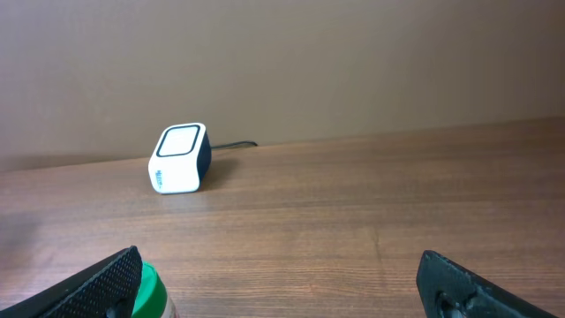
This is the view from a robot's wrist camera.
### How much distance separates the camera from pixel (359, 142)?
58.9 centimeters.

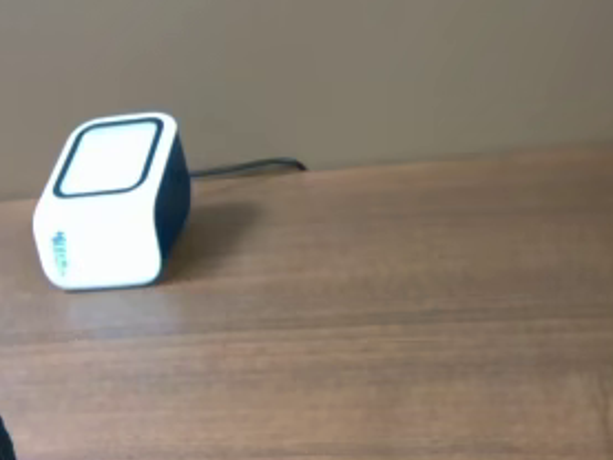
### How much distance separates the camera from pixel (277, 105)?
62.5 centimeters.

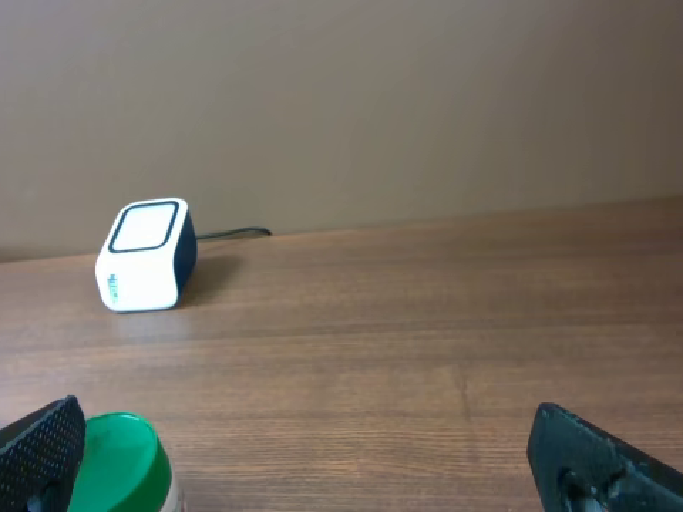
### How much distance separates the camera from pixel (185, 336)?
44.6 centimeters.

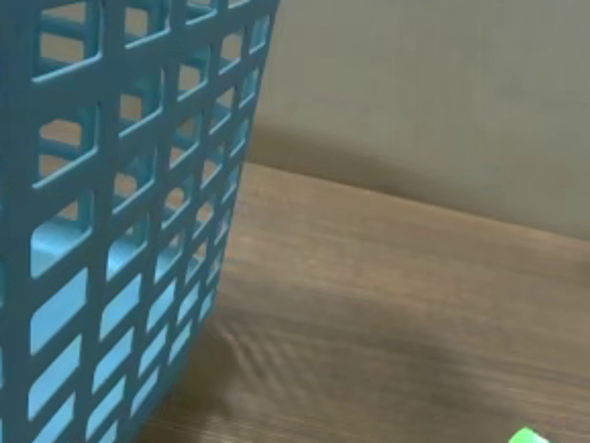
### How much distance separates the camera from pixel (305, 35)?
58.5 centimeters.

